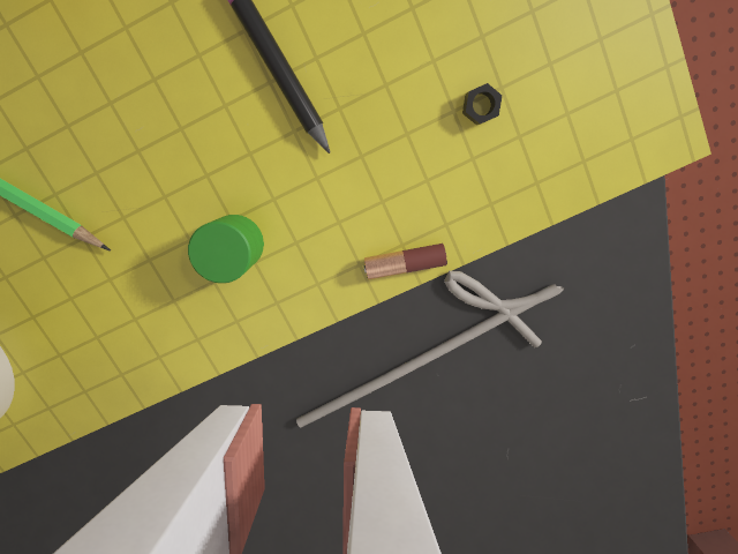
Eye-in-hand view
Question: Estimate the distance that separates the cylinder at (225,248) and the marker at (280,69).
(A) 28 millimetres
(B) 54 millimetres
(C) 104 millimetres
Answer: (C) 104 millimetres

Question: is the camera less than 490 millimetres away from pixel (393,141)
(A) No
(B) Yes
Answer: (B) Yes

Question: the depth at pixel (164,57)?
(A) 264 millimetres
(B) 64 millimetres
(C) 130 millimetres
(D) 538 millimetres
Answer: (A) 264 millimetres

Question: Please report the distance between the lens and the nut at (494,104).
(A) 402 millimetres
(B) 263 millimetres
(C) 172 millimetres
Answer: (B) 263 millimetres

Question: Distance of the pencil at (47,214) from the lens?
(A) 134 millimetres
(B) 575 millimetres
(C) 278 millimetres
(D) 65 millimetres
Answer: (C) 278 millimetres

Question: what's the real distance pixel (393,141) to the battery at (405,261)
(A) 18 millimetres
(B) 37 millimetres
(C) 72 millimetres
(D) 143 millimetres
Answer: (C) 72 millimetres

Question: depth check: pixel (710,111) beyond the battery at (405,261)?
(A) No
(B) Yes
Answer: (B) Yes

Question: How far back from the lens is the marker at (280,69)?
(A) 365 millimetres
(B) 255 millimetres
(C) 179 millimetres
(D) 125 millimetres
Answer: (B) 255 millimetres

